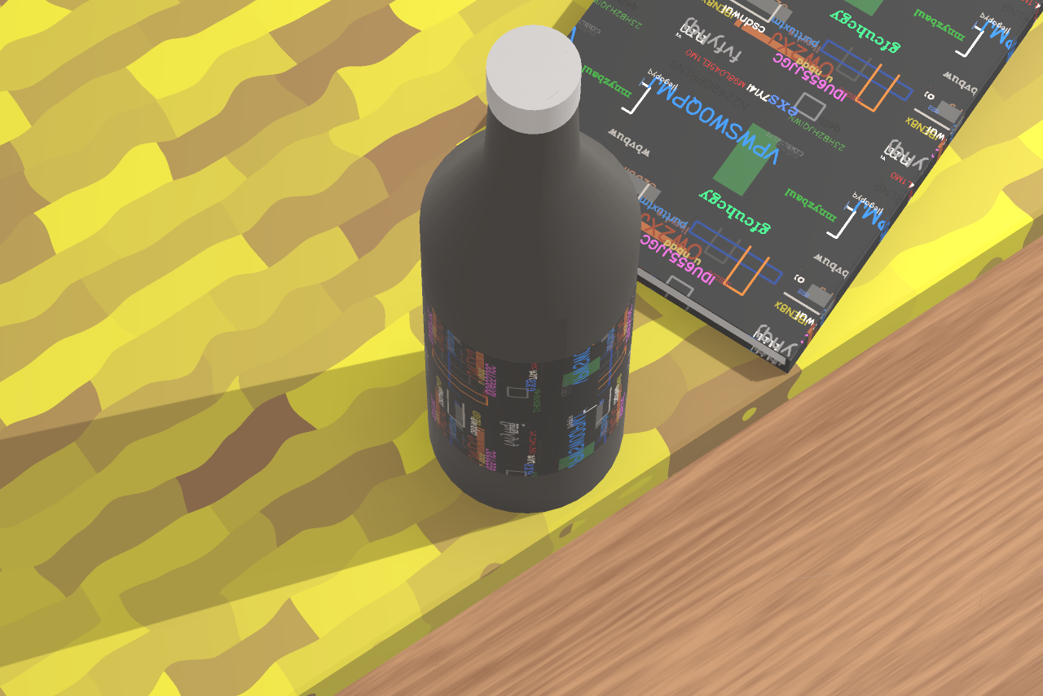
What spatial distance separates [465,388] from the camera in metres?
1.34

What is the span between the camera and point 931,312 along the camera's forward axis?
7.984 ft

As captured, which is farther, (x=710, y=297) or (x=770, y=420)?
(x=770, y=420)

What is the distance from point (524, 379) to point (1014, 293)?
1.17 metres

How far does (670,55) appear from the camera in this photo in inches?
59.00

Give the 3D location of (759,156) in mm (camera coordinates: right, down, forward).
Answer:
(94, -76, 1482)

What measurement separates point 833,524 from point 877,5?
90.5 centimetres

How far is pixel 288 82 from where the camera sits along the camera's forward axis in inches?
59.40

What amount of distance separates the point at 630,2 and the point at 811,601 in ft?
2.99

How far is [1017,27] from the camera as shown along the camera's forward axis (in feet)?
4.94

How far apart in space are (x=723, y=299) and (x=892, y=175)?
8.6cm

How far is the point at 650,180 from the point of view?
1.48 meters

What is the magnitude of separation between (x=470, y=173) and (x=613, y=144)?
0.811ft

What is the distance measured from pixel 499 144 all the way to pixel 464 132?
299mm

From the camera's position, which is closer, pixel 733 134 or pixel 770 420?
pixel 733 134

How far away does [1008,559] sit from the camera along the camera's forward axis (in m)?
2.37

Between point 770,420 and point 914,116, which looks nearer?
point 914,116

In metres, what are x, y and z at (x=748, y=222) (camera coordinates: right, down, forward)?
(0.089, -0.049, 1.470)

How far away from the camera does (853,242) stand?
146.7 cm

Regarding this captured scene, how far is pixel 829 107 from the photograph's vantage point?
1.49 meters

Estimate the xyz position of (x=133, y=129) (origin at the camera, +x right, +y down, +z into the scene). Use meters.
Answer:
(-0.155, -0.088, 1.500)
